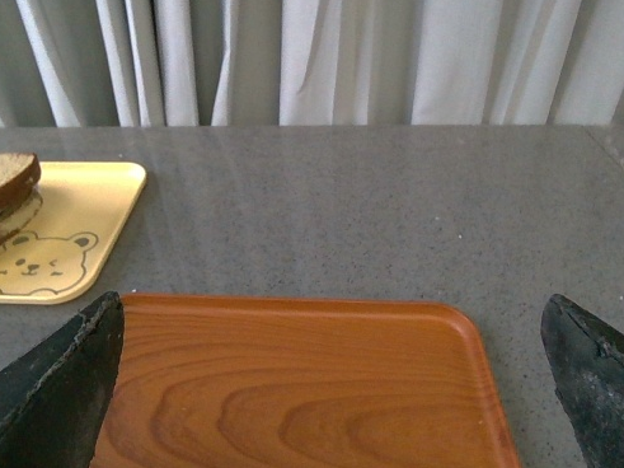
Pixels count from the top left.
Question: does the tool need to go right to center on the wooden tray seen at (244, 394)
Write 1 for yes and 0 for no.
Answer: 0

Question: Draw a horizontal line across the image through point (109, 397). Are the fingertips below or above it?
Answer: above

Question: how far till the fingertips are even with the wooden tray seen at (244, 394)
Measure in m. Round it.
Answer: about 0.16 m

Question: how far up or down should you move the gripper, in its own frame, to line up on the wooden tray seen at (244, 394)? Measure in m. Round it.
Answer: 0.23 m down

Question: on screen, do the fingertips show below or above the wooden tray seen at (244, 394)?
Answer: above

